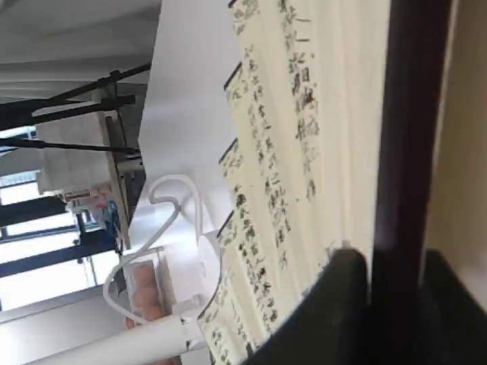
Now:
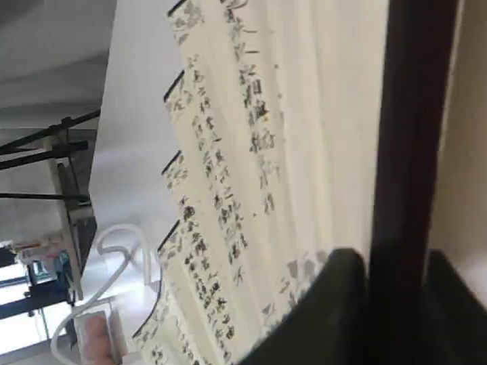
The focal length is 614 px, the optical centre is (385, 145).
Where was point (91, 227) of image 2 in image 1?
[138, 180]
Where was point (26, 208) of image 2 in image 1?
[75, 159]
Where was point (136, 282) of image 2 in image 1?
[186, 232]
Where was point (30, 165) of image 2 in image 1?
[80, 117]
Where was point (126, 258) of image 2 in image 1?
[176, 209]
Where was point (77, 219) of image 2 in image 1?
[125, 171]
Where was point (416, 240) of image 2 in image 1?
on the gripper
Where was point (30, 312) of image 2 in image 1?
[79, 259]
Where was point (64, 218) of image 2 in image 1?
[112, 169]
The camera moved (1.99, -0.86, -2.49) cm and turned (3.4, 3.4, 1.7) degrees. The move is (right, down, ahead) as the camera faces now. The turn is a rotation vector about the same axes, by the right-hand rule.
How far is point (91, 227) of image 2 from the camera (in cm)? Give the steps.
Same point in image 1: (138, 180)
Lens distortion: small
Without the rotation = (138, 180) rotated by (-3.4, -3.4, -1.7) degrees = (95, 226)
Parallax in x = 95 - 91 = 4 px, too small to triangulate
Depth by eye ≈ 267.1 cm
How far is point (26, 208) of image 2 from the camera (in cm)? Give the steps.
Same point in image 1: (75, 159)
Lens distortion: small
Without the rotation = (75, 159) rotated by (-3.4, -3.4, -1.7) degrees = (28, 207)
Parallax in x = 28 - 26 = 2 px, too small to triangulate
Depth by eye ≈ 257.9 cm
